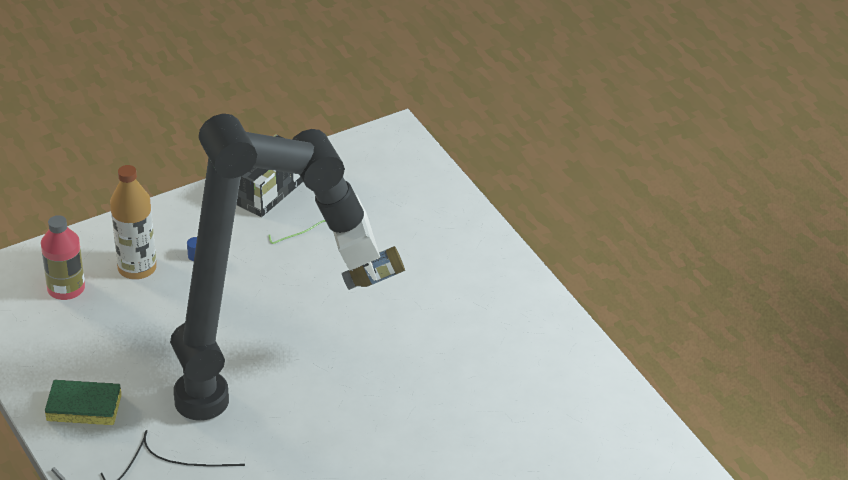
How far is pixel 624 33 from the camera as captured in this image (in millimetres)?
6107

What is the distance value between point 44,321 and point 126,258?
17.3 centimetres

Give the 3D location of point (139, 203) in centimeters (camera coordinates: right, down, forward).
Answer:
(-46.8, -6.0, 407.8)

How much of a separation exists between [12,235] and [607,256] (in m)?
1.33

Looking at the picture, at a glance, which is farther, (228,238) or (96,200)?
(96,200)

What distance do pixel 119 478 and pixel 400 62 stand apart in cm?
236.9

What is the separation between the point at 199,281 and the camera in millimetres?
3768

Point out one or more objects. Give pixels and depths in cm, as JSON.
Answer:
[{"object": "sponge", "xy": [83, 402], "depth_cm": 392.2}]

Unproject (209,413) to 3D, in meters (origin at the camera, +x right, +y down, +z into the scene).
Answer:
(-0.339, 0.274, 3.915)

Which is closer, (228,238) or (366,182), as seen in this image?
(228,238)

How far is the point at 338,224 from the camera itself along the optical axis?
3811 mm

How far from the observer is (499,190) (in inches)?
222.93

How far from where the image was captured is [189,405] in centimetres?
390.6

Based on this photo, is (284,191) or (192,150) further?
(192,150)

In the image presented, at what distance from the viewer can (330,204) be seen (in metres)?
3.79

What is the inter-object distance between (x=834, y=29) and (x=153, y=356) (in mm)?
2637

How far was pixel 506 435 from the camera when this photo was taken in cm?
390.2

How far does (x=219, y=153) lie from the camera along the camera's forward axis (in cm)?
359.5
